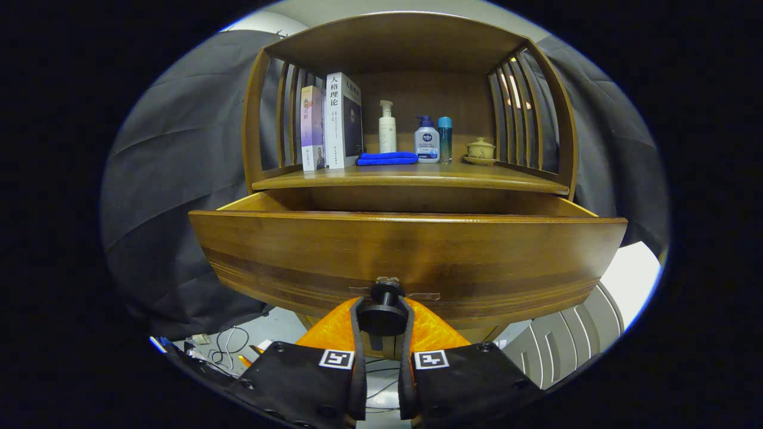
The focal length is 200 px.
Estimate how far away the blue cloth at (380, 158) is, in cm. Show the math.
Physical size ≈ 13.2 cm
Endpoints: (357, 159), (417, 157)
Size in the image = sqrt((417 - 357)^2 + (159 - 157)^2) = 60 px
Distance from the camera = focal length * physical size / size in the image = 200 * 13.2 / 60 = 44.0 cm
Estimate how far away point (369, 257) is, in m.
0.14
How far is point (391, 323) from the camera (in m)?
0.11
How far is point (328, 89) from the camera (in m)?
0.32
